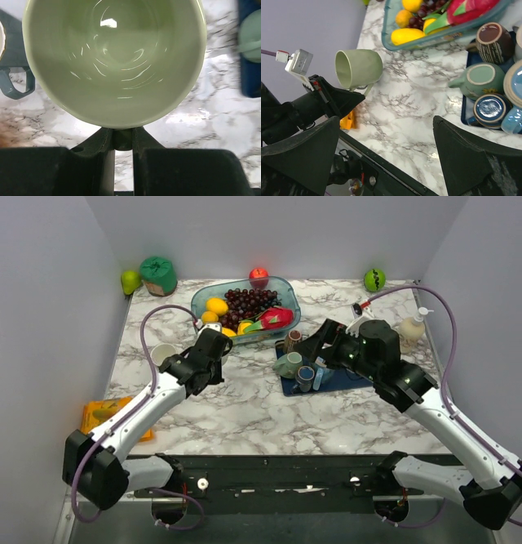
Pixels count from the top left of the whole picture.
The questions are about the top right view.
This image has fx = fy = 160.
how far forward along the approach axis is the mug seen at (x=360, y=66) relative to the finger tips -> 20.1cm
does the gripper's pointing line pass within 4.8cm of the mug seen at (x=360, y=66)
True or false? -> false
